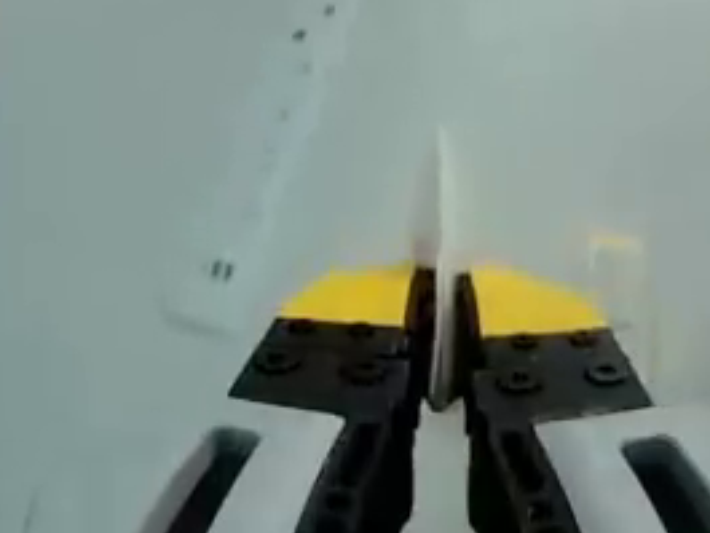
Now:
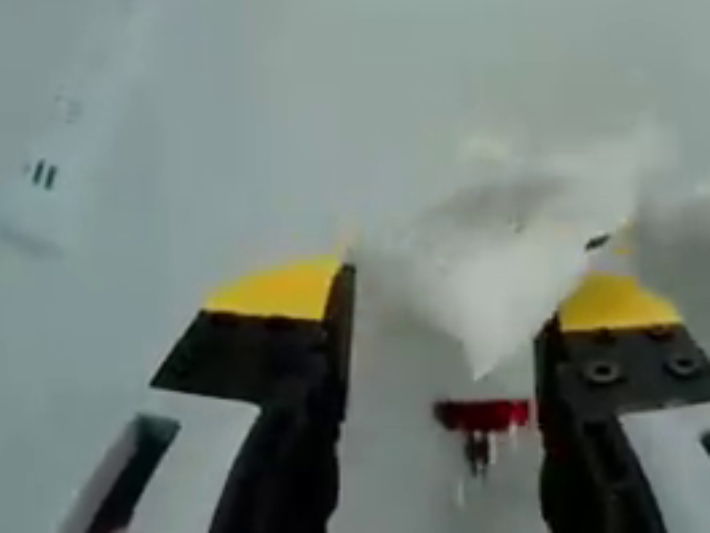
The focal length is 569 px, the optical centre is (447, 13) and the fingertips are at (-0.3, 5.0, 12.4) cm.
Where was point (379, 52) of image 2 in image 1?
[520, 137]
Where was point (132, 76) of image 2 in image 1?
[294, 172]
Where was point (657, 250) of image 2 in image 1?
out of view
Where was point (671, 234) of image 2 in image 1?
out of view
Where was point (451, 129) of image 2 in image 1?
[585, 211]
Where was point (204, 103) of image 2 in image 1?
[363, 195]
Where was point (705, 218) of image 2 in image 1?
out of view
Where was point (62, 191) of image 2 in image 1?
[237, 283]
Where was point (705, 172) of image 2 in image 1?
out of view
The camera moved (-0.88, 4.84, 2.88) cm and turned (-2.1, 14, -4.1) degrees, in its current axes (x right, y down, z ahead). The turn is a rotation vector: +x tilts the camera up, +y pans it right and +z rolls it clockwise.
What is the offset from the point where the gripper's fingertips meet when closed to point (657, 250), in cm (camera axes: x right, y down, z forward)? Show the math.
Same point in image 1: out of view, so can't triangulate
Depth by eye ≈ 23.7 cm
Right of the camera ≈ 9.9 cm
Down from the camera ≈ 11.1 cm
From the fingertips = (right, down, depth) - fingertips = (9.9, 11.1, 23.7) - (-0.3, 5.0, 12.4) = (10.2, 6.1, 11.3) cm
If I closed now, would that point be between the fingertips? no
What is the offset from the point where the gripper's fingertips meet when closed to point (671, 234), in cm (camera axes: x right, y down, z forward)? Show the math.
Same point in image 1: out of view, so can't triangulate
Depth by eye ≈ 23.8 cm
Right of the camera ≈ 10.5 cm
Down from the camera ≈ 10.4 cm
From the fingertips = (right, down, depth) - fingertips = (10.5, 10.4, 23.8) - (-0.3, 5.0, 12.4) = (10.8, 5.4, 11.4) cm
If I closed now, would that point be between the fingertips? no
